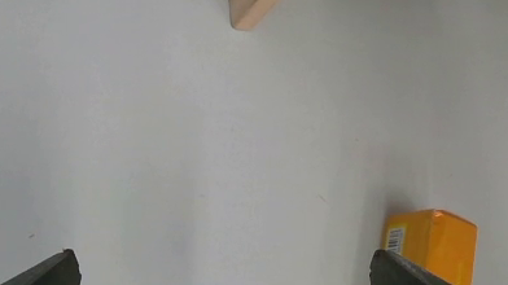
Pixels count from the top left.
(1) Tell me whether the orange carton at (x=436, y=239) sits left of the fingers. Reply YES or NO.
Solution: NO
